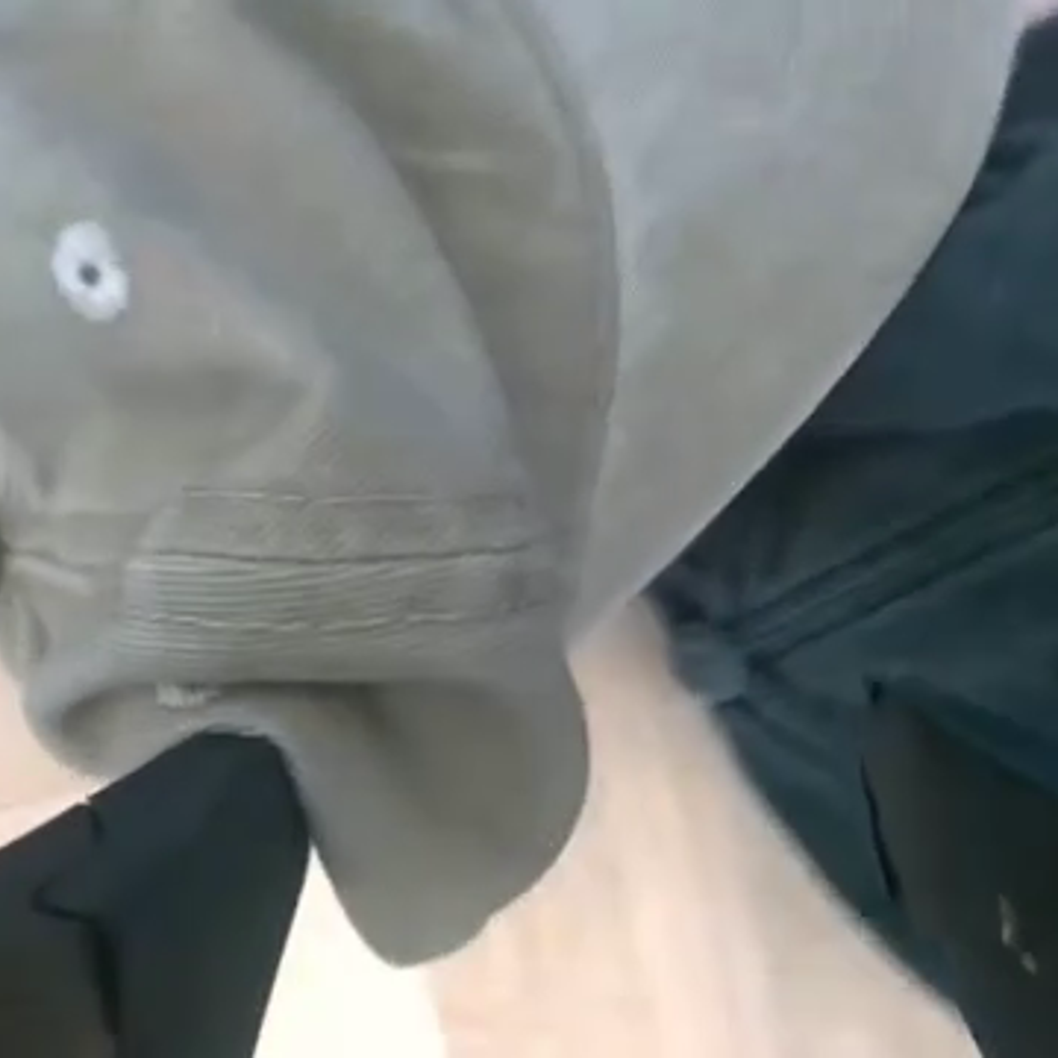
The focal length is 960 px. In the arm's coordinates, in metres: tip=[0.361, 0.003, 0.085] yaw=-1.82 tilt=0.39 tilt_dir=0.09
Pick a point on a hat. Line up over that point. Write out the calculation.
Hat: pixel (286, 321)
Where the gripper would land: (601, 636)
Offset right in the picture ≈ -0.026 m
Offset up in the picture ≈ 0.040 m
Picture right, in the arm's axes = (cos(yaw), sin(yaw)) = (cos(-1.82), sin(-1.82)) = (-0.247, -0.969)
Picture up, in the arm's axes = (-sin(yaw), cos(yaw)) = (0.969, -0.247)
Move = offset right × picture right + offset up × picture up = -0.026 × (-0.247, -0.969) + 0.040 × (0.969, -0.247) = (0.045, 0.015) m
Target = tip + move = (0.361, 0.003) + (0.045, 0.015) = (0.406, 0.018) m
Length of the move = √(0.045² + 0.015²) = 0.047 m
Lined up already (within 0.02 m)? 0.047 ≥ 0.02, so no
